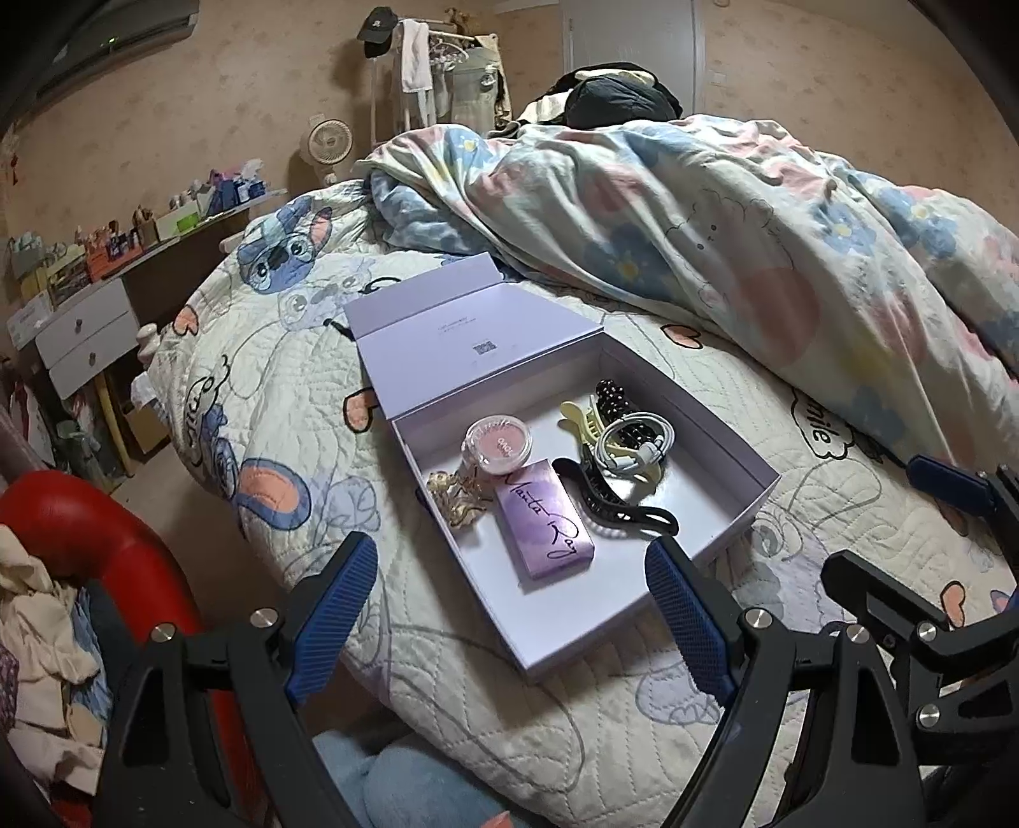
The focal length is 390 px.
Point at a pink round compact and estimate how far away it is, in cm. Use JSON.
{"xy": [497, 441], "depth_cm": 31.9}
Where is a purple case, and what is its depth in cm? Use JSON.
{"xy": [542, 518], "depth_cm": 28.0}
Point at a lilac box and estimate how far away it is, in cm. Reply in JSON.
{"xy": [458, 346], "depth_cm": 38.7}
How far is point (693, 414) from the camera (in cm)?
30.2
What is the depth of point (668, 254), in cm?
43.3
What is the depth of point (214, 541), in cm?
81.6
